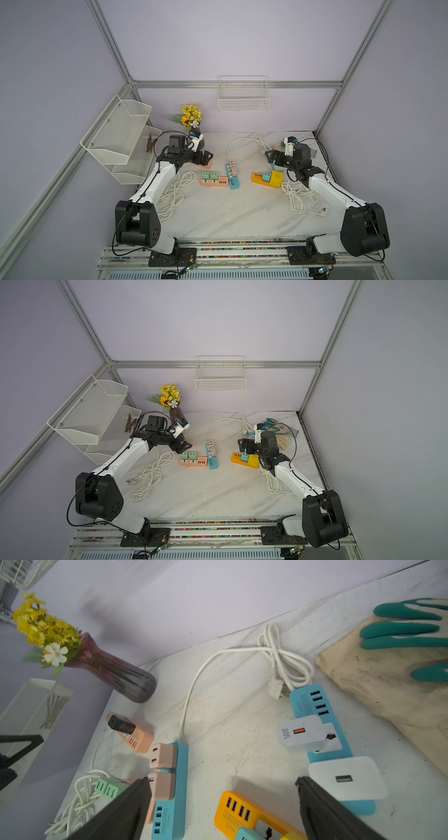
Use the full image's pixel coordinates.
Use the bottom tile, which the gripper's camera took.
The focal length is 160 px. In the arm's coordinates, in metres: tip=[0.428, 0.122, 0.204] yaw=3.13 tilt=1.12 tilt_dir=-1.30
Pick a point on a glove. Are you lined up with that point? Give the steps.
Glove: pixel (402, 642)
Where the gripper would land if lowered straight down: (284, 799)
Offset right in the picture ~ 0.197 m
Offset up in the picture ~ 0.170 m
Picture right, in the arm's axes = (cos(yaw), sin(yaw)) = (cos(3.13), sin(3.13)) = (-1.000, 0.012)
Picture up, in the arm's axes = (-sin(yaw), cos(yaw)) = (-0.012, -1.000)
Move = offset right * picture right + offset up * picture up = 0.197 * (-1.000, 0.012) + 0.170 * (-0.012, -1.000) = (-0.199, -0.168) m
New position = tip + move = (0.428, 0.122) + (-0.199, -0.168) = (0.229, -0.046) m
Length of the move = sqrt((-0.199)**2 + (-0.168)**2) = 0.260 m
Lined up (within 0.02 m)? 0.260 >= 0.02, so no
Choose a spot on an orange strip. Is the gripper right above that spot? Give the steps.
Orange strip: pixel (233, 816)
Where the gripper would land if lowered straight down: (284, 799)
Offset right in the picture ~ -0.071 m
Offset up in the picture ~ -0.021 m
Picture right, in the arm's axes = (cos(yaw), sin(yaw)) = (cos(3.13), sin(3.13)) = (-1.000, 0.012)
Picture up, in the arm's axes = (-sin(yaw), cos(yaw)) = (-0.012, -1.000)
Move = offset right * picture right + offset up * picture up = -0.071 * (-1.000, 0.012) + (-0.021) * (-0.012, -1.000) = (0.071, 0.020) m
New position = tip + move = (0.428, 0.122) + (0.071, 0.020) = (0.499, 0.142) m
Length of the move = sqrt(0.071**2 + 0.020**2) = 0.074 m
Lined up (within 0.02 m)? 0.074 >= 0.02, so no
